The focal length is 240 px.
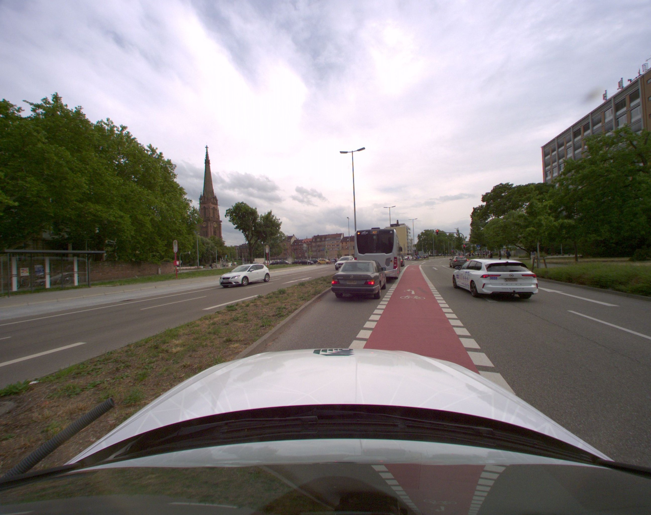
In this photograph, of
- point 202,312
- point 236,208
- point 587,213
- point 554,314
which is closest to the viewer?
point 554,314

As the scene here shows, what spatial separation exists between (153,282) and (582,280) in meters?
27.5

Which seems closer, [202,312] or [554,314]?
[554,314]

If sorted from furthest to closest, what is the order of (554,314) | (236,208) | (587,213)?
1. (236,208)
2. (587,213)
3. (554,314)

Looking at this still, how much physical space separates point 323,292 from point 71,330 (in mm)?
7468

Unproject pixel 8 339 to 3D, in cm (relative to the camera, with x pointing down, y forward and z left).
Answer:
(156, 461, 608)

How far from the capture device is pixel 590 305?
7099 millimetres

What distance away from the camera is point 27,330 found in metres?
4.91

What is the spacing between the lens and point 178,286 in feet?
60.7

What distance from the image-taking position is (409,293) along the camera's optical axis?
10119mm

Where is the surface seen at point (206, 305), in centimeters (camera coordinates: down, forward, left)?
(178, 890, 451)

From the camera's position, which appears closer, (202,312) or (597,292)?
(202,312)

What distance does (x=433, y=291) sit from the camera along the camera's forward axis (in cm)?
1052

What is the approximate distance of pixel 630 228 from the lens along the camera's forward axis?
1970 cm

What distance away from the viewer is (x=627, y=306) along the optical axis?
6.85m

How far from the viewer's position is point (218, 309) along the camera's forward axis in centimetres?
788

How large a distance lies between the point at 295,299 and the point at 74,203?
23.2 m

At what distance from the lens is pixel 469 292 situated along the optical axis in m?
10.1

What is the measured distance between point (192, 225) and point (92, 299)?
3562 centimetres

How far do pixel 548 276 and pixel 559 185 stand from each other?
15.9 metres

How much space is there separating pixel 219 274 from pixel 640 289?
29.8m

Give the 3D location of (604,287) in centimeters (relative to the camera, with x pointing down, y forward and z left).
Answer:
(128, 998, -1126)
